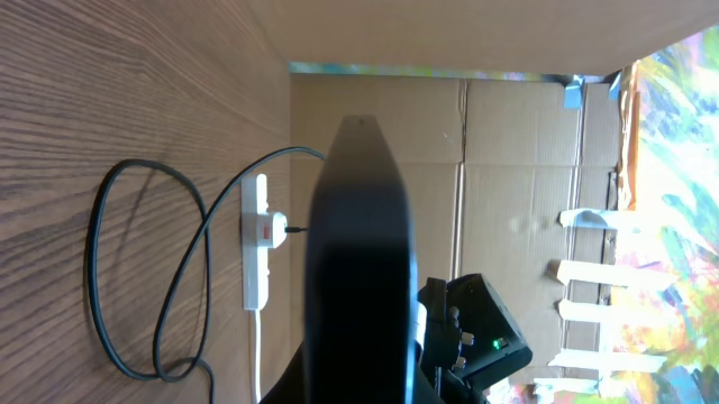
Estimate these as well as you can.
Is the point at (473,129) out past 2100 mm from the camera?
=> No.
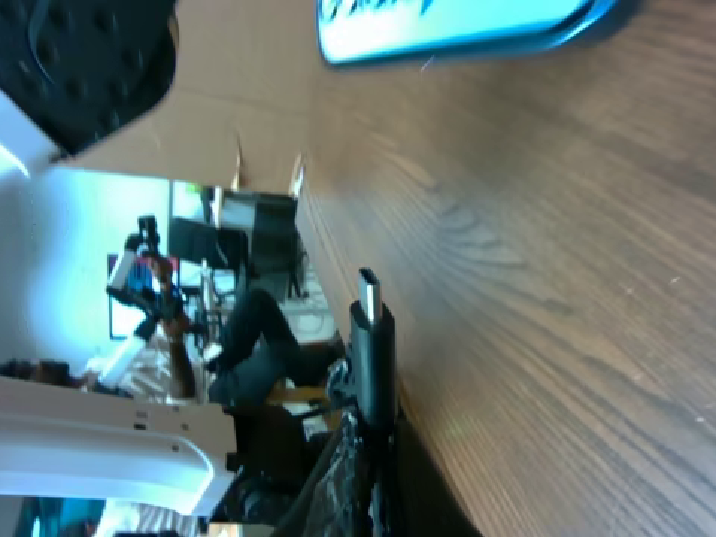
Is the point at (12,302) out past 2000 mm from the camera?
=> Yes.
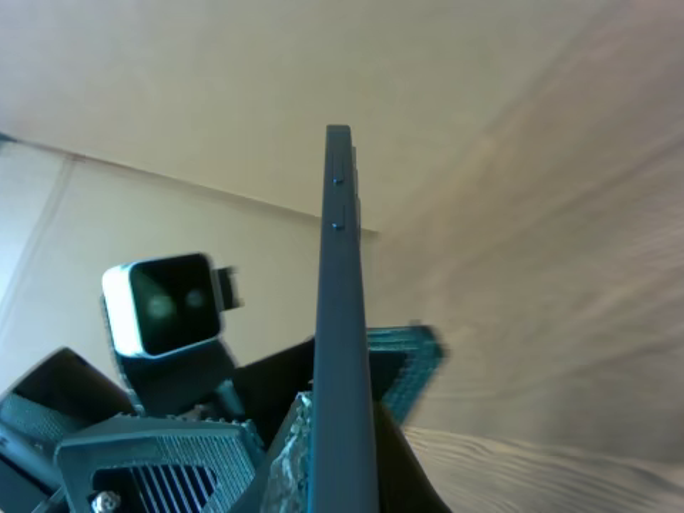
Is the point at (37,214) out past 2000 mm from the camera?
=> No.
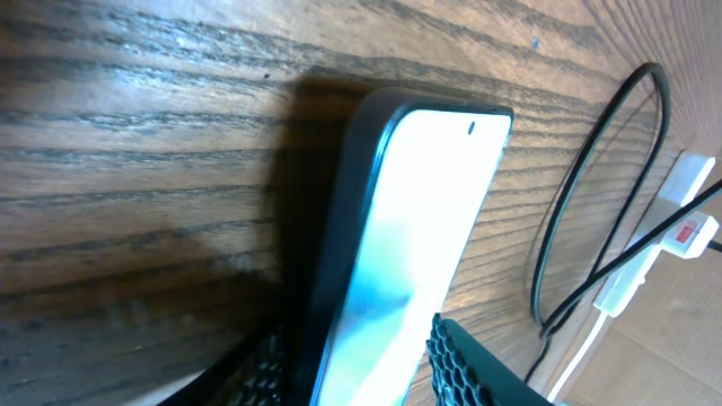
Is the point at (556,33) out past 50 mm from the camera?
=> Yes.
